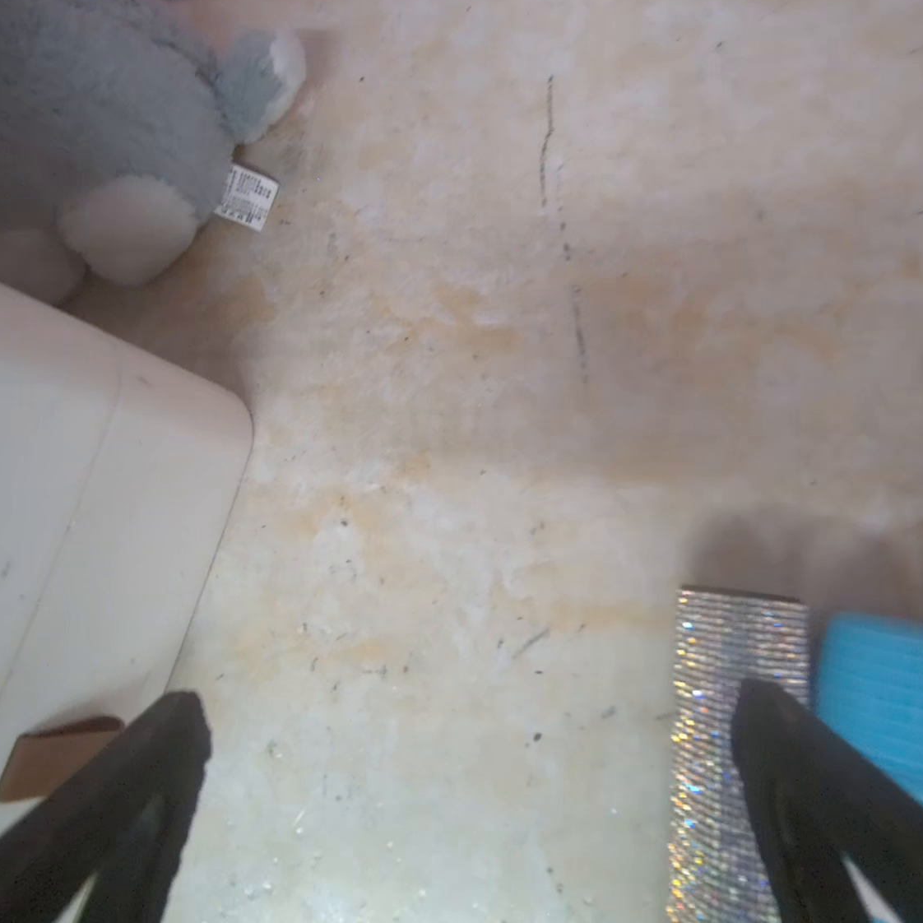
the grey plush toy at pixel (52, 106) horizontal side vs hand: left
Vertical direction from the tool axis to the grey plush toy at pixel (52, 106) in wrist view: up
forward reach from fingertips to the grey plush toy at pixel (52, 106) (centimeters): 19
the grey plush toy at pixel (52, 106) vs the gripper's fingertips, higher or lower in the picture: higher
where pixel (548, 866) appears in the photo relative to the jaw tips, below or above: below
